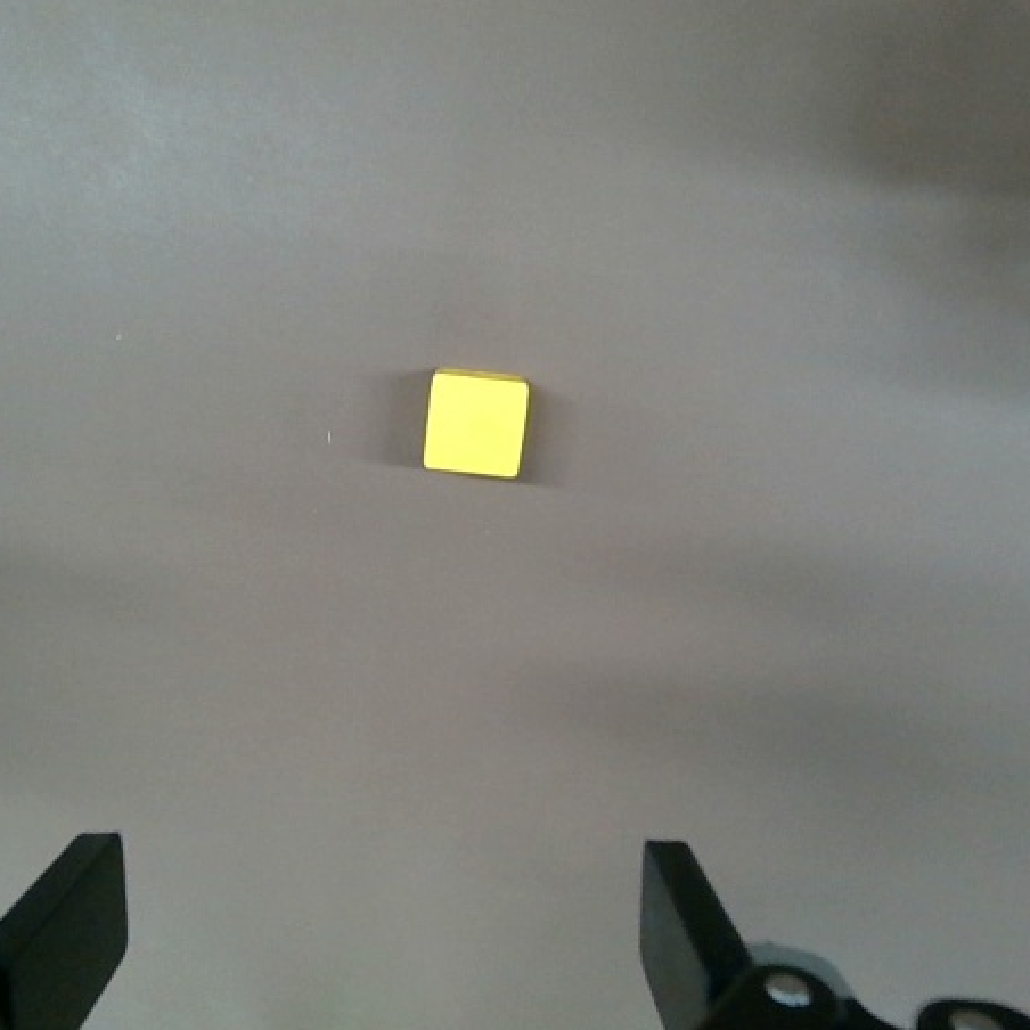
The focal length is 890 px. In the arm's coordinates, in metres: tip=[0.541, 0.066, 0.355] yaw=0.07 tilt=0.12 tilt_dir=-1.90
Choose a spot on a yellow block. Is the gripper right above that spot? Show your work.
Yellow block: pixel (477, 406)
Where the gripper would land: (453, 506)
Gap right in the image: about 0.013 m
Gap up in the image: about 0.062 m
Image right, in the arm's axes = (cos(yaw), sin(yaw)) = (cos(0.07), sin(0.07)) = (0.998, 0.070)
Image up, in the arm's axes = (-sin(yaw), cos(yaw)) = (-0.070, 0.998)
Move = gap right * image right + gap up * image up = 0.013 * (0.998, 0.070) + 0.062 * (-0.070, 0.998) = (0.009, 0.063) m
Target = tip + move = (0.541, 0.066) + (0.009, 0.063) = (0.550, 0.129) m
Length of the move = sqrt(0.009^2 + 0.063^2) = 0.064 m
Lined up (within 0.02 m)? 0.064 >= 0.02, so no
